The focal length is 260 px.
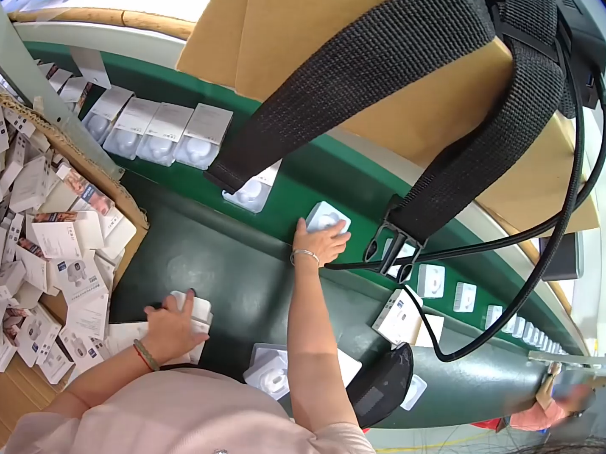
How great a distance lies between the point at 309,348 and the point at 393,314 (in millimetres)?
325

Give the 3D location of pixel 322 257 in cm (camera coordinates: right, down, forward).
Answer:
(4.0, 6.1, 52.0)

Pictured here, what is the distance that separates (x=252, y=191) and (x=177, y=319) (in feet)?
0.980

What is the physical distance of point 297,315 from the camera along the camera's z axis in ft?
1.303

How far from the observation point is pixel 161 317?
364 millimetres

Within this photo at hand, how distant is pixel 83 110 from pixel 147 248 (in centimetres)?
42.1

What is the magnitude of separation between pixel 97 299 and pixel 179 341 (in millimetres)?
179

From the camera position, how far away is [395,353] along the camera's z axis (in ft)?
1.862

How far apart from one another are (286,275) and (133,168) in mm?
418

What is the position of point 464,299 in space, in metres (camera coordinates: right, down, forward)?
(0.514, 0.223, 0.682)

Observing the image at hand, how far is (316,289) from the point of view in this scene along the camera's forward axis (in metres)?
0.428

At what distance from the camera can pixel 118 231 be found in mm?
416

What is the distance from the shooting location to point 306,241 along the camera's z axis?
1.695ft

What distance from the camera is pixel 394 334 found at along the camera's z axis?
57.5 cm

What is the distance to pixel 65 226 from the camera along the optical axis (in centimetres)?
29.9

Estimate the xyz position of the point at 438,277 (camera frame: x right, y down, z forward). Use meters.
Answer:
(0.384, 0.140, 0.653)

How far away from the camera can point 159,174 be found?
0.493 metres
